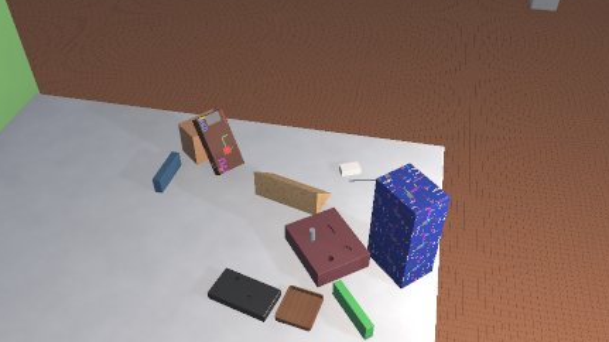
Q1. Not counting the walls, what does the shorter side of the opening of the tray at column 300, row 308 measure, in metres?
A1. About 0.057 metres

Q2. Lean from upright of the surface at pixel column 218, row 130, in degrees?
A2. About 35°

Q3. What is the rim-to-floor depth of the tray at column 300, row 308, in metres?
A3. About 0.008 metres

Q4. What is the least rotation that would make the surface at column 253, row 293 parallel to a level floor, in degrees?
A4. About 2°

